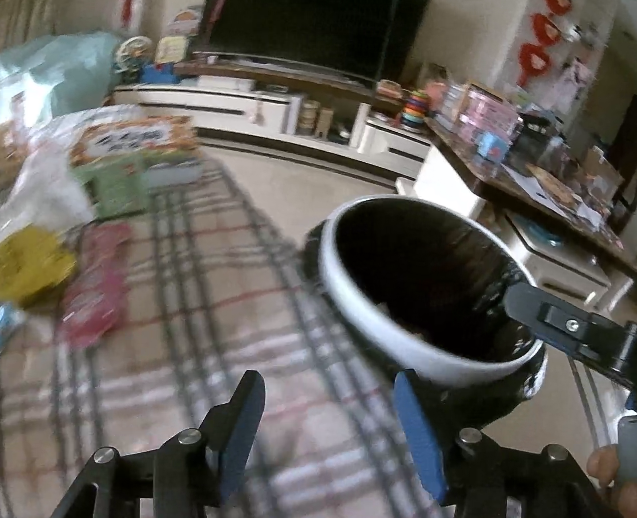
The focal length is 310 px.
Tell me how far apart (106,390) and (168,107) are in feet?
6.156

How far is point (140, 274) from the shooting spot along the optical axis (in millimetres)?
191

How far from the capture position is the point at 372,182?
5.351ft

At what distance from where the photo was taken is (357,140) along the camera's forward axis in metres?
1.704

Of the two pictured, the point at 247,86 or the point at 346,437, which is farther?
the point at 247,86

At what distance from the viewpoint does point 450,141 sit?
1.038m

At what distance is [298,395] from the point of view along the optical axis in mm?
153

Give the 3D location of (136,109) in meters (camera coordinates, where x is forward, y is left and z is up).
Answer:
(0.485, 0.347, 0.298)

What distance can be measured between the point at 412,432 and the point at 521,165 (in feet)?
4.656

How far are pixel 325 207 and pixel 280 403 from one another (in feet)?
3.969

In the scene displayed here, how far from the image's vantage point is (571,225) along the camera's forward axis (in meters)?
0.829

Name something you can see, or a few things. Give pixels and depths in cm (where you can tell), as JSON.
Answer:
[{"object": "trash bin", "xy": [405, 336], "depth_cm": 16.9}, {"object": "white plastic bag", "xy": [50, 191]}, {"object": "pink packet", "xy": [95, 286], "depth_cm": 17.0}, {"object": "green box", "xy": [117, 191], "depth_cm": 22.8}, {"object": "yellow packet", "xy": [30, 266]}, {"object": "book", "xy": [135, 138], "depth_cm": 32.0}]

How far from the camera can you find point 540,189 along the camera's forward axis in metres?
0.962

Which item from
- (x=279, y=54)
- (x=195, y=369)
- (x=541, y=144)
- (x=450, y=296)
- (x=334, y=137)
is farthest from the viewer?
(x=334, y=137)

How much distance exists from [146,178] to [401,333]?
25.0cm

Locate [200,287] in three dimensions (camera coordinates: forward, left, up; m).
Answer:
(0.194, 0.076, -0.017)

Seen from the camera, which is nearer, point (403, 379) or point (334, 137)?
point (403, 379)

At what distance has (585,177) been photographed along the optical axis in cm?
125.3
